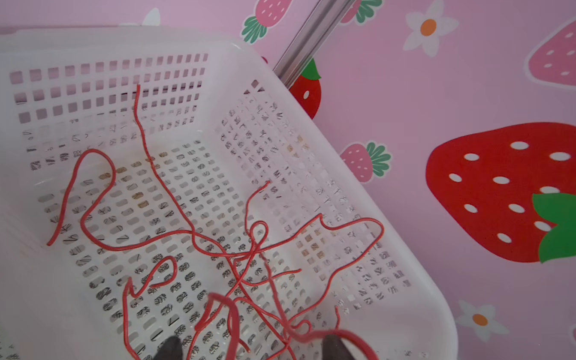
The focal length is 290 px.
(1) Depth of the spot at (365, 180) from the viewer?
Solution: 50.8 cm from the camera.
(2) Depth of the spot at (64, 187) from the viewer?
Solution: 21.5 cm from the camera.
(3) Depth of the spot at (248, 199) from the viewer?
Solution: 32.4 cm from the camera.
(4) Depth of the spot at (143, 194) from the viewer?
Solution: 25.6 cm from the camera.
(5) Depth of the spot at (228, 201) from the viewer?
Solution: 31.1 cm from the camera.
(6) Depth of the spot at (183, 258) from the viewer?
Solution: 25.0 cm from the camera.
